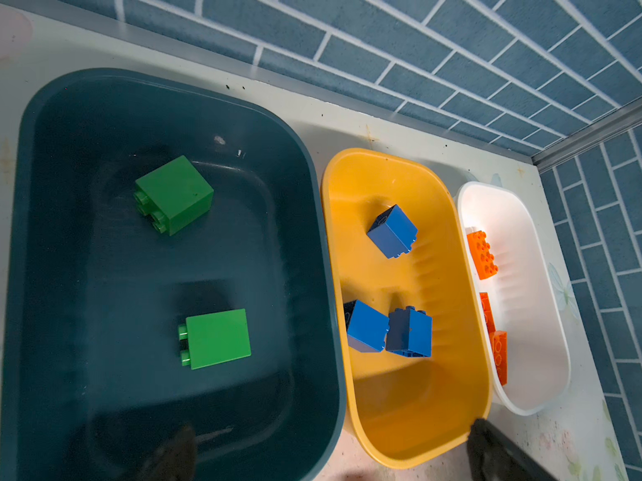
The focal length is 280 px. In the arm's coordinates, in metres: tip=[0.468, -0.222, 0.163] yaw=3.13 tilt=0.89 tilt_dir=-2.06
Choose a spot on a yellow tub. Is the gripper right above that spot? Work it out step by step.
Yellow tub: pixel (416, 429)
Where the gripper would land: (233, 393)
Error right in the picture ≈ 0.154 m
Error up in the picture ≈ -0.034 m
Picture right, in the arm's axes = (cos(yaw), sin(yaw)) = (cos(3.13), sin(3.13)) = (-1.000, 0.012)
Picture up, in the arm's axes = (-sin(yaw), cos(yaw)) = (-0.012, -1.000)
Move = error right × picture right + error up × picture up = 0.154 × (-1.000, 0.012) + (-0.034) × (-0.012, -1.000) = (-0.154, 0.036) m
Target = tip + move = (0.468, -0.222) + (-0.154, 0.036) = (0.314, -0.186) m
Length of the move = √((-0.154)² + 0.036²) = 0.158 m
Lined up (within 0.02 m)? 0.158 ≥ 0.02, so no
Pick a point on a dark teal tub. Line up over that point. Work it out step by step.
Dark teal tub: pixel (28, 257)
Where the gripper would land: (233, 393)
Error right in the picture ≈ -0.111 m
Error up in the picture ≈ 0.067 m
Picture right, in the arm's axes = (cos(yaw), sin(yaw)) = (cos(3.13), sin(3.13)) = (-1.000, 0.012)
Picture up, in the arm's axes = (-sin(yaw), cos(yaw)) = (-0.012, -1.000)
Move = error right × picture right + error up × picture up = -0.111 × (-1.000, 0.012) + 0.067 × (-0.012, -1.000) = (0.110, -0.068) m
Target = tip + move = (0.468, -0.222) + (0.110, -0.068) = (0.578, -0.290) m
Length of the move = √(0.110² + (-0.068)²) = 0.129 m
Lined up before the move (within 0.02 m)? 0.129 ≥ 0.02, so no
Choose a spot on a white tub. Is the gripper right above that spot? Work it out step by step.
White tub: pixel (547, 365)
Where the gripper would land: (233, 393)
Error right in the picture ≈ 0.365 m
Error up in the picture ≈ 0.013 m
Picture right, in the arm's axes = (cos(yaw), sin(yaw)) = (cos(3.13), sin(3.13)) = (-1.000, 0.012)
Picture up, in the arm's axes = (-sin(yaw), cos(yaw)) = (-0.012, -1.000)
Move = error right × picture right + error up × picture up = 0.365 × (-1.000, 0.012) + 0.013 × (-0.012, -1.000) = (-0.365, -0.009) m
Target = tip + move = (0.468, -0.222) + (-0.365, -0.009) = (0.103, -0.231) m
Length of the move = √((-0.365)² + (-0.009)²) = 0.365 m
Lined up (within 0.02 m)? 0.365 ≥ 0.02, so no
